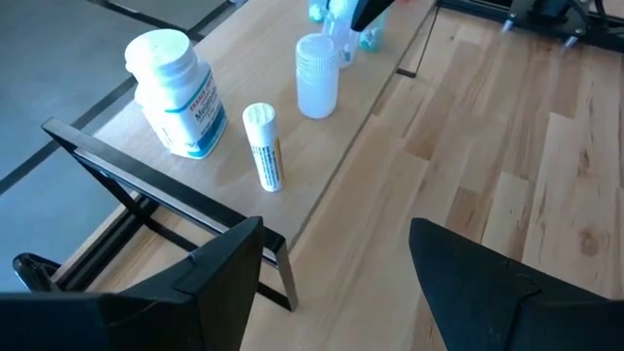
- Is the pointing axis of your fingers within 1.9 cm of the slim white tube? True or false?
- False
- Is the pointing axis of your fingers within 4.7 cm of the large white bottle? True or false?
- False
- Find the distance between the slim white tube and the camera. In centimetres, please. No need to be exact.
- 18 cm
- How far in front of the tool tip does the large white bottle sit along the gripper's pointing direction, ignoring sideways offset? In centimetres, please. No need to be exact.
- 10 cm
